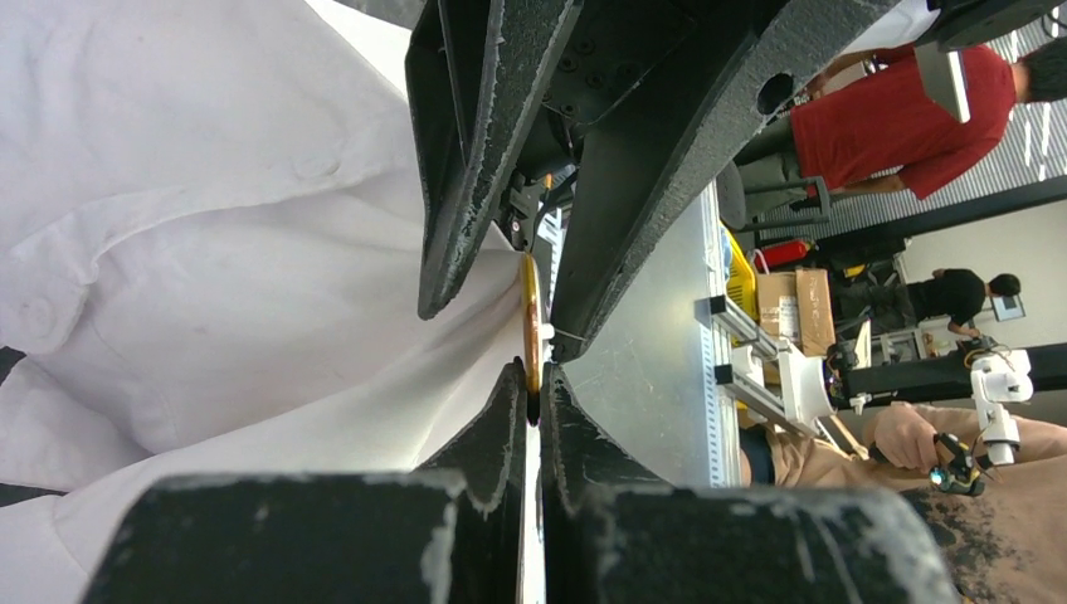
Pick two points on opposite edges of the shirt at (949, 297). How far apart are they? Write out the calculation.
Actual span ≈ 52.7 cm
Edge pixels: (909, 297), (985, 297)
Span in pixels = 985 − 909 = 76 px
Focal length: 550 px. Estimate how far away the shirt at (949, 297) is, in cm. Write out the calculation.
Depth = focal length × actual span ÷ span in pixels = 550 × 52.7 ÷ 76 = 381.4 cm
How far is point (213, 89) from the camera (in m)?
0.228
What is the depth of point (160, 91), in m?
0.229
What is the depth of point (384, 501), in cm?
3.3
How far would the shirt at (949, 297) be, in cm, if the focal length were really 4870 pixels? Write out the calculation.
Depth = focal length × actual span ÷ span in pixels = 4870 × 52.7 ÷ 76 = 3377.0 cm
